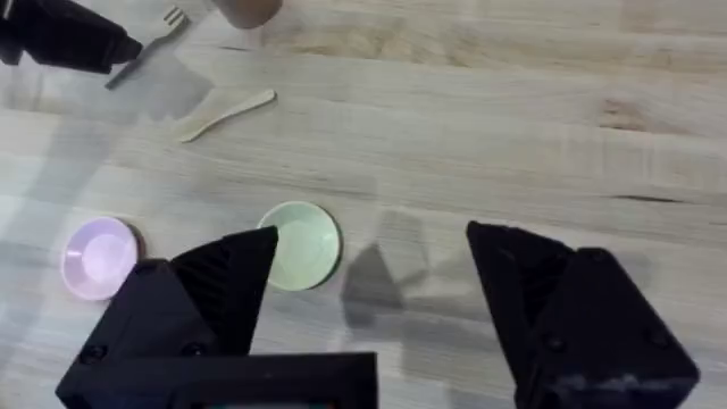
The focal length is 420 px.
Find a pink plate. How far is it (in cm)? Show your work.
Pixel: (102, 249)
Edge pixels: (74, 294), (122, 222)
Apparent size = √((122 − 74)² + (294 − 222)²) = 87 px
True size ≈ 8.0 cm
Depth = focal length × true size / apparent size = 420 × 8.0 / 87 = 38.6 cm
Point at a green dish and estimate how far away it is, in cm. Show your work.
Pixel: (309, 234)
Edge pixels: (293, 201), (310, 288)
Apparent size = √((310 − 293)² + (288 − 201)²) = 89 px
True size ≈ 7.9 cm
Depth = focal length × true size / apparent size = 420 × 7.9 / 89 = 37.3 cm
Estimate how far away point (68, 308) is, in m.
0.402
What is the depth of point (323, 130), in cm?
39.5
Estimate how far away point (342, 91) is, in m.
0.399
